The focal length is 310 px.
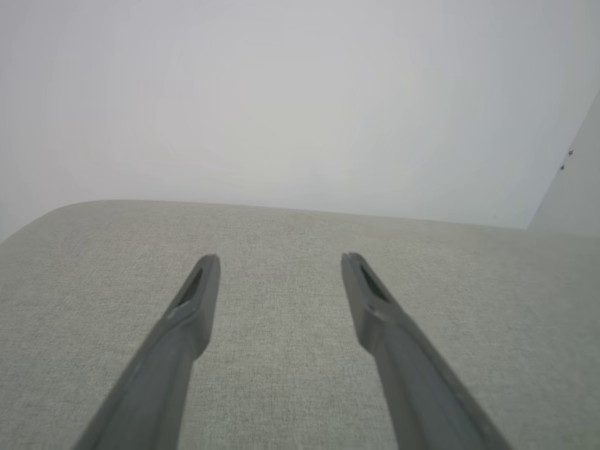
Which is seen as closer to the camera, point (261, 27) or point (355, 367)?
point (355, 367)

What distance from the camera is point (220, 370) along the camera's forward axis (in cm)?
22.2

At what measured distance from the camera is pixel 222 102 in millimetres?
514

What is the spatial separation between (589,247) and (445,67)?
13.64 inches

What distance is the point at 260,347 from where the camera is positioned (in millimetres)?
242

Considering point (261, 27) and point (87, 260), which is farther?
point (261, 27)

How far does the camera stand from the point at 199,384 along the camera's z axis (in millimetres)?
212

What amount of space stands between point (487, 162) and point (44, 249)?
74.9 centimetres

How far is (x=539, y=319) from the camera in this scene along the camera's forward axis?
29.5 cm

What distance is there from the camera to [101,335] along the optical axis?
23.4 centimetres

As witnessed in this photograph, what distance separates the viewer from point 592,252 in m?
0.424

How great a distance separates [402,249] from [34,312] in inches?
14.58

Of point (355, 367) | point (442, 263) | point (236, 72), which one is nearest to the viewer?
point (355, 367)

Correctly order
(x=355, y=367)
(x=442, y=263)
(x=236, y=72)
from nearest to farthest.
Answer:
(x=355, y=367) → (x=442, y=263) → (x=236, y=72)

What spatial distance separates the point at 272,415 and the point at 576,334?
0.922 feet

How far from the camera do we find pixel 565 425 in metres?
0.218

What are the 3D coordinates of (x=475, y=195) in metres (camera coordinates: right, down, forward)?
(0.376, -0.065, 0.679)

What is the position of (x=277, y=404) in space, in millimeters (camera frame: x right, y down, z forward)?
(-15, 120, 208)

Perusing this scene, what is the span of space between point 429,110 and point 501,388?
1.555 feet

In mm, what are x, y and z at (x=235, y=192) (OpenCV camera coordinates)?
(-130, -66, 604)

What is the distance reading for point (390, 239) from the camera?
0.392m

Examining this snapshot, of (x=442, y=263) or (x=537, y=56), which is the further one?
(x=537, y=56)

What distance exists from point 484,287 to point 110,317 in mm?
356
